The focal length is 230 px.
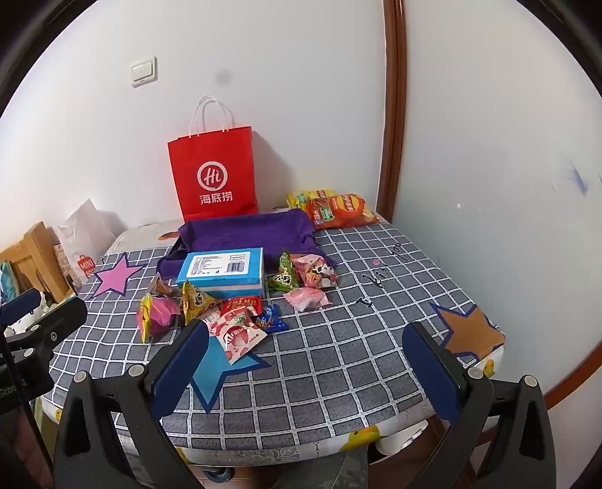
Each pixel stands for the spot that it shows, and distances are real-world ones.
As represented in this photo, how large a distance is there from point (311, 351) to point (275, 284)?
151mm

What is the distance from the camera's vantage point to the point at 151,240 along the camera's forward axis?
588 mm

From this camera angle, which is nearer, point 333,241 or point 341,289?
point 341,289

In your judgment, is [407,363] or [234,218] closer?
[407,363]

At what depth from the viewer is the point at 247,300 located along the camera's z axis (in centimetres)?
36.9

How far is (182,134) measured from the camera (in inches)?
22.13

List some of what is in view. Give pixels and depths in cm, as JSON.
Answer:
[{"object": "orange chip bag", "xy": [341, 211], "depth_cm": 62.4}, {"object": "yellow bag", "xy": [301, 198], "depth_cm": 68.6}, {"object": "table", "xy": [358, 361], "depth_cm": 29.9}]

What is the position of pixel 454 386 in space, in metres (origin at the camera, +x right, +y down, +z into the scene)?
(0.052, 0.045, 0.059)

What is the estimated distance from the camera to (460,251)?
54.0 cm

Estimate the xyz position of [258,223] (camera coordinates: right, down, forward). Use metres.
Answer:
(-0.131, -0.091, 0.625)

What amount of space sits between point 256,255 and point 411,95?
27.29 inches

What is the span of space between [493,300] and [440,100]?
0.554m

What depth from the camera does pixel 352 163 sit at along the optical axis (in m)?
0.762

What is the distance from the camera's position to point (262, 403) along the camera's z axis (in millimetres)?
247

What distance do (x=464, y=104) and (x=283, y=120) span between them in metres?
0.529

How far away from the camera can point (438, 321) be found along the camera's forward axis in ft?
1.134

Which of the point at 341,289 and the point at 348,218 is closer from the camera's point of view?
the point at 341,289

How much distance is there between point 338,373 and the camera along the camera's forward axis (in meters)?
0.286
